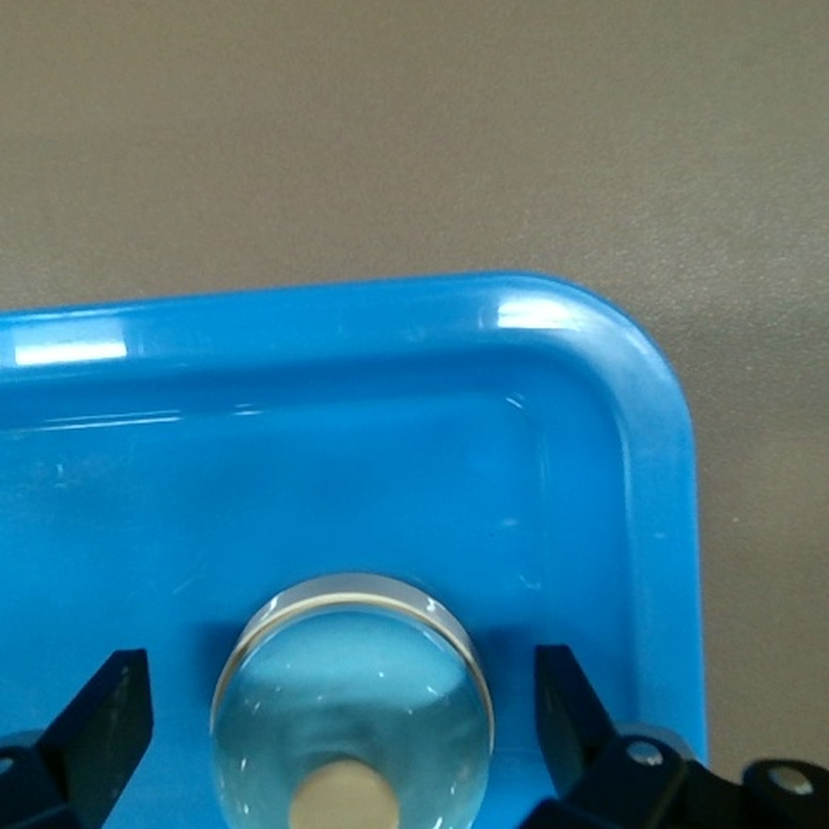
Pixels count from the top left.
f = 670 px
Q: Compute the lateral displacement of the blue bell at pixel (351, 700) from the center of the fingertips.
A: It comes to 0.004m to the right.
